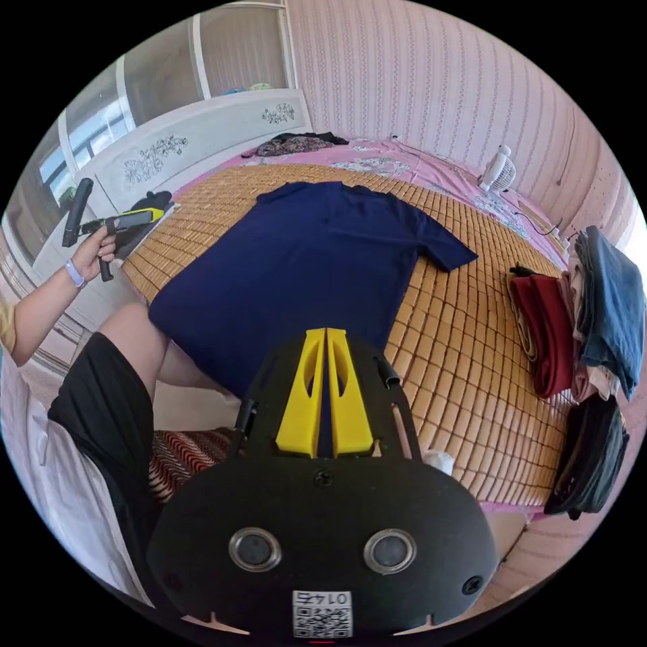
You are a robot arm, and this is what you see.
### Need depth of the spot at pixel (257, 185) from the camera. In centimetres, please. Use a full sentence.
The distance from the camera to the spot at pixel (257, 185) comes out to 57.6 cm.

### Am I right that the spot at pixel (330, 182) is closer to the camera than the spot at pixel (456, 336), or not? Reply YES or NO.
NO

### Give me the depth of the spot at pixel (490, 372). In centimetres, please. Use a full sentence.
The distance from the camera to the spot at pixel (490, 372) comes out to 23.2 cm.

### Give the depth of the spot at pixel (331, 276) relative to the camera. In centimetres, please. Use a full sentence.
The range from the camera to the spot at pixel (331, 276) is 32.7 cm.

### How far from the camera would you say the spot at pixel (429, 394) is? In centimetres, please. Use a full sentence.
From the look of it, the spot at pixel (429, 394) is 22.9 cm from the camera.

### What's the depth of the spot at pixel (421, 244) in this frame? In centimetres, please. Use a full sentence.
The distance from the camera to the spot at pixel (421, 244) is 34.9 cm.

